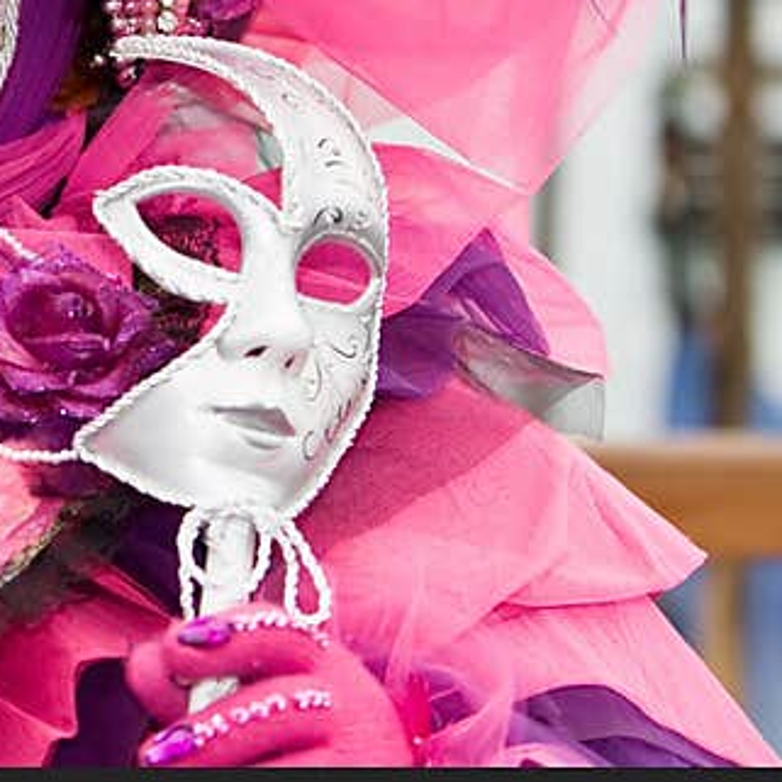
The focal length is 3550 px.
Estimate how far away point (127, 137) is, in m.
1.706
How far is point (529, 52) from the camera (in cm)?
161.7
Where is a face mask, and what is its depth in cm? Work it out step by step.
Position in the image: (264, 330)
Edges: (210, 607), (283, 66)
Span in pixels = sqrt((283 - 210)**2 + (607 - 66)**2) = 546 px
Physical span ~ 23.0 cm
Distance = focal length * physical span / span in pixels = 3550 * 23.0 / 546 = 149.5 cm
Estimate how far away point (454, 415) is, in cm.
161.0
